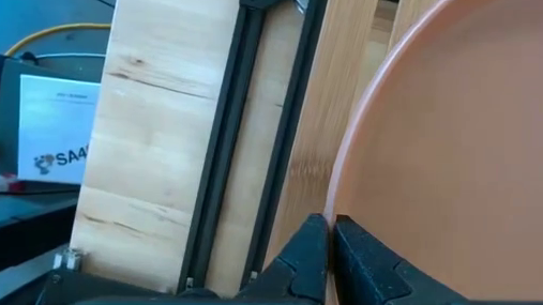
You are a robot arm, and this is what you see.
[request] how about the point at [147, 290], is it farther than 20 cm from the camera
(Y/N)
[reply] Y
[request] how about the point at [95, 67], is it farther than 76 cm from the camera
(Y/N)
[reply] Y
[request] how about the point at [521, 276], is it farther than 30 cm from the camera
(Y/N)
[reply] N
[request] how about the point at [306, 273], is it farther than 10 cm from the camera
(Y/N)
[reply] N
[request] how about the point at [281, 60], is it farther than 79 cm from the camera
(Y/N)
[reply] N
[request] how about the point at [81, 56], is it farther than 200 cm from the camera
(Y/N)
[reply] N
